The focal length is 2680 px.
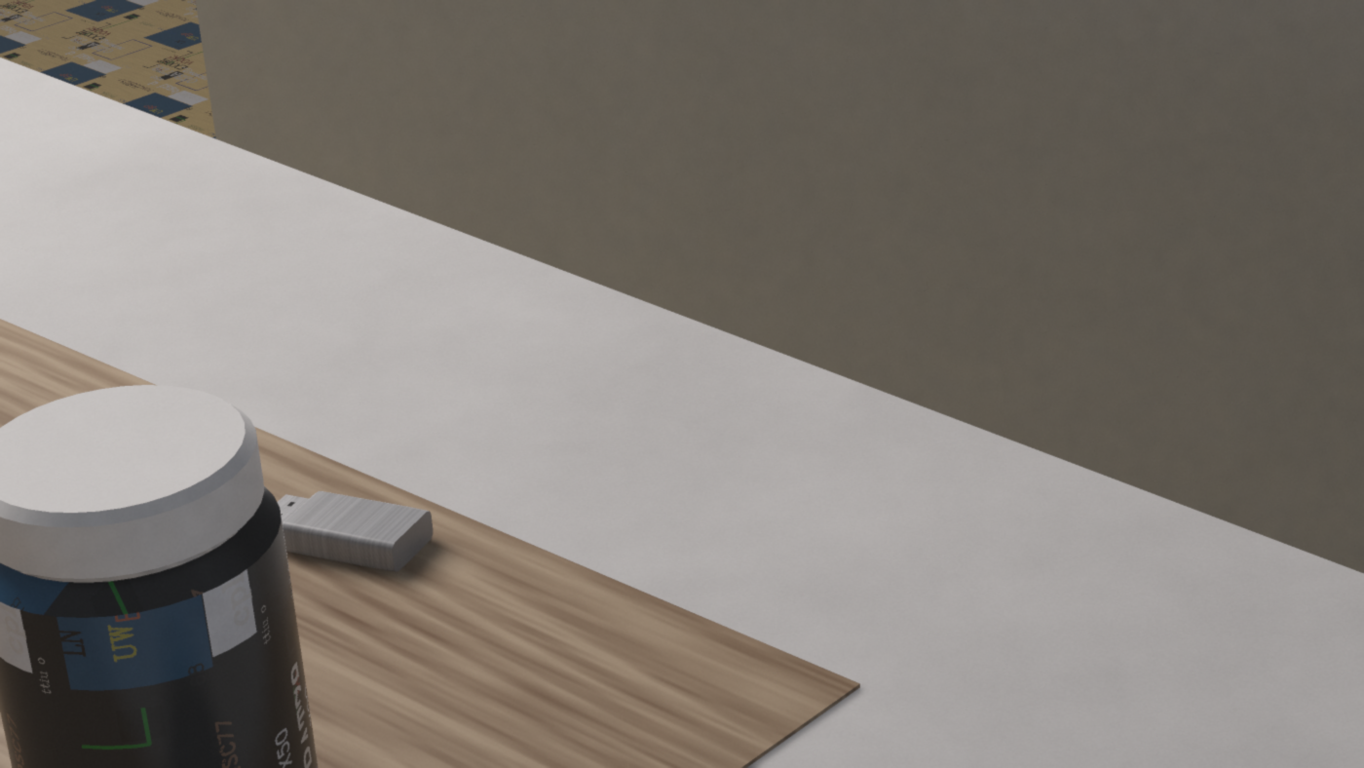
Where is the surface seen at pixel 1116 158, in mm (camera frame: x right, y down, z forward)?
(154, -80, 949)

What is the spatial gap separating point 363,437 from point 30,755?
0.709 ft

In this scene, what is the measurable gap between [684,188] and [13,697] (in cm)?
63.8

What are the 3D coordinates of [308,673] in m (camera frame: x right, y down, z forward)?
(-0.086, 0.067, 0.620)

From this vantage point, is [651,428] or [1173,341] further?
[1173,341]

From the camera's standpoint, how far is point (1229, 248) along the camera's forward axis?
3.042 ft

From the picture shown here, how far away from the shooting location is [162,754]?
514mm

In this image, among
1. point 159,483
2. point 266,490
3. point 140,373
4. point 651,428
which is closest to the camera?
point 159,483

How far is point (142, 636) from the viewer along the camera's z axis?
1.646 ft

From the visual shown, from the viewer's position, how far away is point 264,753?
527 millimetres

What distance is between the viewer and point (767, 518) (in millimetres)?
673

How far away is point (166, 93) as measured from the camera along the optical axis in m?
2.932

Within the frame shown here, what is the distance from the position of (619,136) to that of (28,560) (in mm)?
667

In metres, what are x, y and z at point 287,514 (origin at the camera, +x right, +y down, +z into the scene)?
(-0.099, 0.033, 0.675)

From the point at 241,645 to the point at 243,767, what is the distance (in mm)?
26

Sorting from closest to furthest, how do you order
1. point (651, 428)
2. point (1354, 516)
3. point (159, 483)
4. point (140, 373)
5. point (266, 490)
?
point (159, 483)
point (266, 490)
point (651, 428)
point (140, 373)
point (1354, 516)

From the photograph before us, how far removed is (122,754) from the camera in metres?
0.513

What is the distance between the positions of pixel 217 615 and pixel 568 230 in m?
0.696

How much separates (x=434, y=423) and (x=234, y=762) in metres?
0.219

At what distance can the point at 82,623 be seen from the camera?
0.499 meters

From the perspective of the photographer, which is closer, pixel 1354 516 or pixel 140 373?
pixel 140 373

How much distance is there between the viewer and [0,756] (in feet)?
1.959
